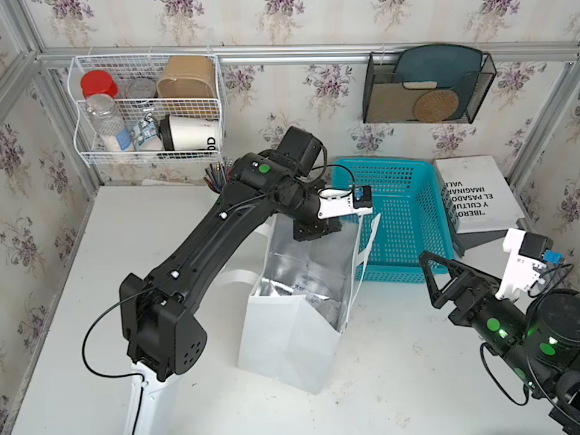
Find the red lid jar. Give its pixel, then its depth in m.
(94, 82), 0.940 m
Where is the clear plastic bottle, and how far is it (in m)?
(106, 124), 0.933 m
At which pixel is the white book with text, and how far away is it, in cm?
(481, 197), 108.7 cm
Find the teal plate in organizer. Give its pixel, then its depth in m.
(443, 67), 0.945 m
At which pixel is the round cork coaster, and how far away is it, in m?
(430, 106), 0.993 m
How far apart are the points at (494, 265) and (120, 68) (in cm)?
97.5
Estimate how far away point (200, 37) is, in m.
0.969
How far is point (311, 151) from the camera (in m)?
0.682
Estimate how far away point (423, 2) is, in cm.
92.4
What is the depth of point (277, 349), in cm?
79.3
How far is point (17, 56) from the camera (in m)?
0.922
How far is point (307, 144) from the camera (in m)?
0.672
